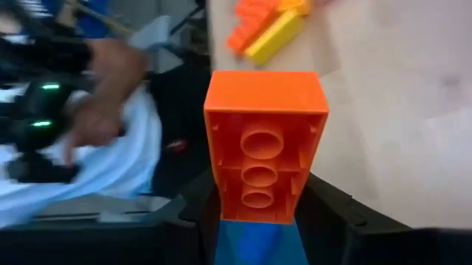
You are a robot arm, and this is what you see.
<question>Would you mind estimating how wide the orange block at (x=266, y=107) is?
A. 2.8 inches
B. 1.3 inches</question>
<answer>B.</answer>
<question>the depth at the orange block at (x=266, y=107)?
A. 2.5 inches
B. 8.1 inches
C. 14.4 inches
D. 4.5 inches</question>
<answer>A.</answer>
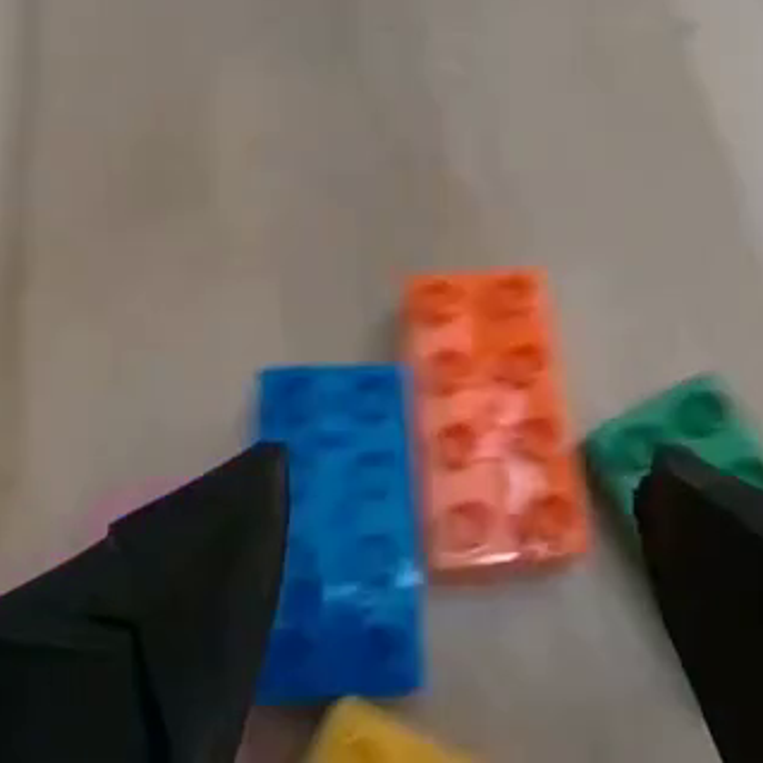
<question>the depth at the green block at (x=690, y=417)?
A. 6.3 inches
B. 13.5 inches
C. 9.2 inches</question>
<answer>A.</answer>
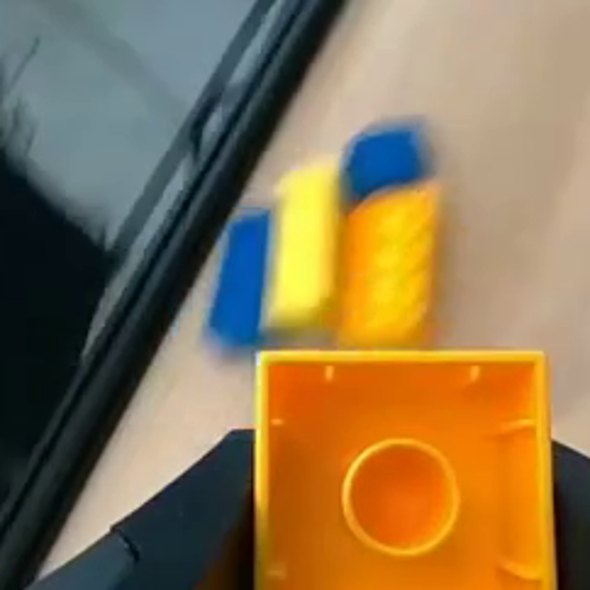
<question>the depth at the small orange block at (x=405, y=496)?
A. 3.4 inches
B. 7.4 inches</question>
<answer>A.</answer>
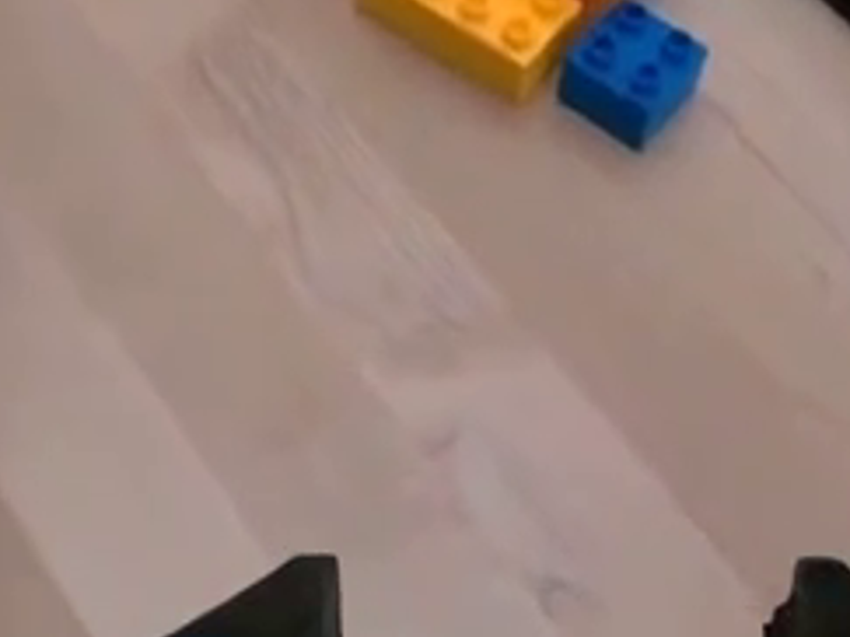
<question>the depth at the blue block at (x=631, y=78)?
A. 51.7 inches
B. 32.7 inches
C. 13.1 inches
D. 20.6 inches</question>
<answer>C.</answer>
